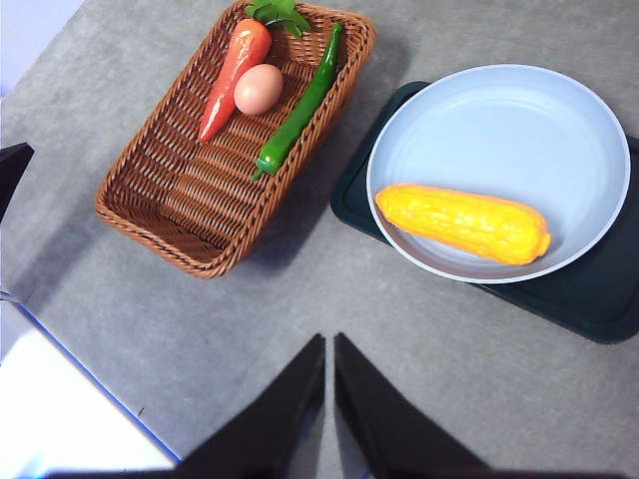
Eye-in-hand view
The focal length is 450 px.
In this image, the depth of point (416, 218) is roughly 35.8 centimeters.
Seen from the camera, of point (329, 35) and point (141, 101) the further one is point (141, 101).
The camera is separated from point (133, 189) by 47.8 centimeters.
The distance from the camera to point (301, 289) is 41.2 centimeters.
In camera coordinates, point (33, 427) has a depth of 44.8 centimeters.
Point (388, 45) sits 48.8 centimeters from the camera.
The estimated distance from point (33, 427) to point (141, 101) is 39.9 centimeters.
